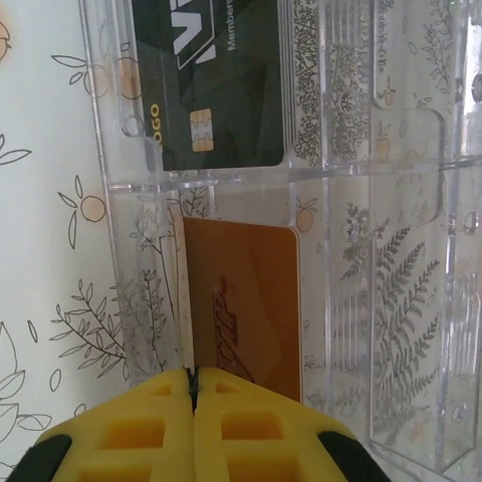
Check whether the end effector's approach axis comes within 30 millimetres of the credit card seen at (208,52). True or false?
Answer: False.
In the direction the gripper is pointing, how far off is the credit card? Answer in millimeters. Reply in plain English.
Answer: The credit card is 43 millimetres ahead.
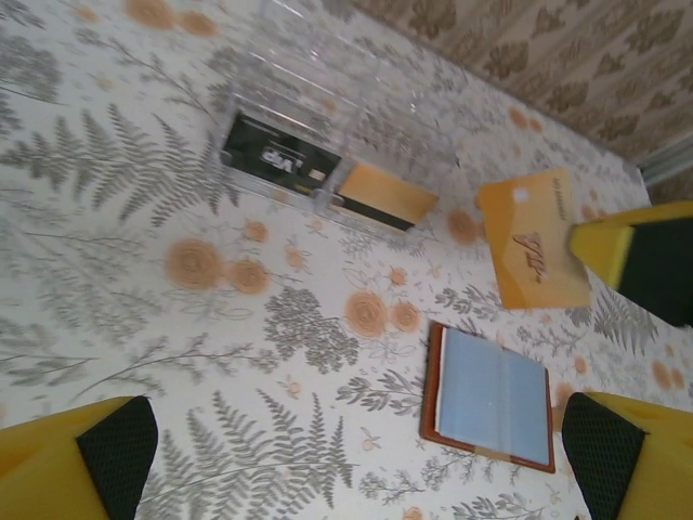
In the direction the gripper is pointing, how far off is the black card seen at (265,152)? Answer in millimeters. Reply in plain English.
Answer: The black card seen at (265,152) is 271 millimetres ahead.
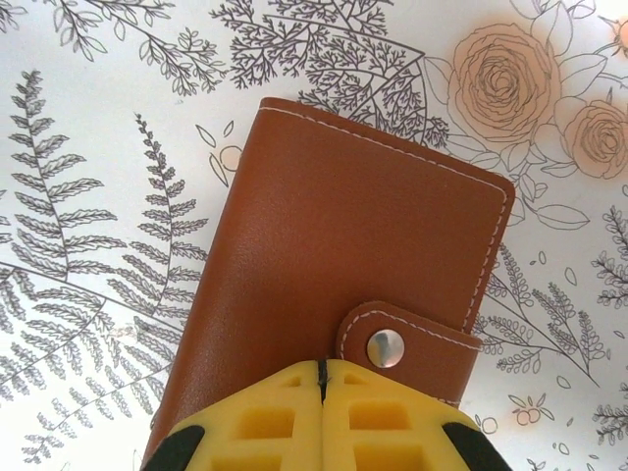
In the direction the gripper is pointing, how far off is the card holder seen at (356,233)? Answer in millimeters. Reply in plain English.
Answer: The card holder is 19 millimetres ahead.
